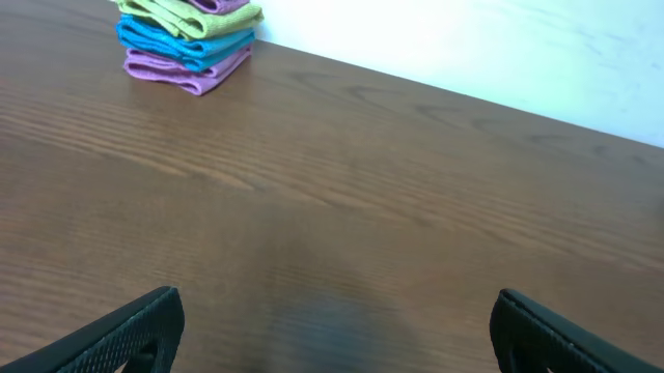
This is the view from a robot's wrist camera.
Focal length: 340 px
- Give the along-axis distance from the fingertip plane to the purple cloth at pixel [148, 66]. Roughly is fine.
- Approx. 0.35 meters.
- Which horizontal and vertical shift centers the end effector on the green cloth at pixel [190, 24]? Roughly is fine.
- Left: 0.16 meters; up: 0.07 meters.
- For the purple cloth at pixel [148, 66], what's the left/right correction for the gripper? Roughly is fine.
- Left: 0.22 meters.
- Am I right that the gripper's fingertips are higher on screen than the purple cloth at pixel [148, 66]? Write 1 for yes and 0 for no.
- 0.
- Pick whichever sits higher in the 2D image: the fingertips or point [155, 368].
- The fingertips.
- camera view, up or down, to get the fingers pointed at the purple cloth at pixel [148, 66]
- Up.
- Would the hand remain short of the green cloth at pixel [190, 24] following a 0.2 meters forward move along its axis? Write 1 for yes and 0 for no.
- 1
